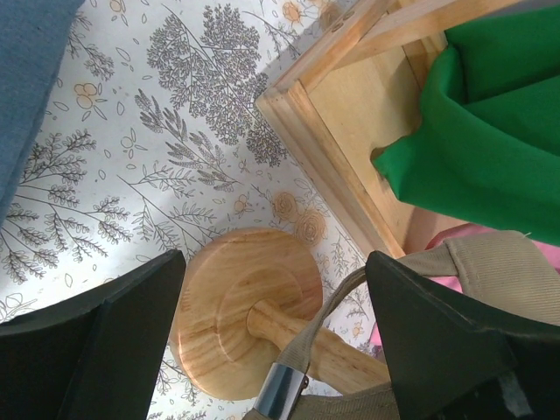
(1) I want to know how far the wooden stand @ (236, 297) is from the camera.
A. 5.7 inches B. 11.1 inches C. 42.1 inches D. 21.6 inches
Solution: B. 11.1 inches
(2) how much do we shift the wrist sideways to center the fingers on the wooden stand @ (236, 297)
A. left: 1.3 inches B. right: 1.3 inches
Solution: A. left: 1.3 inches
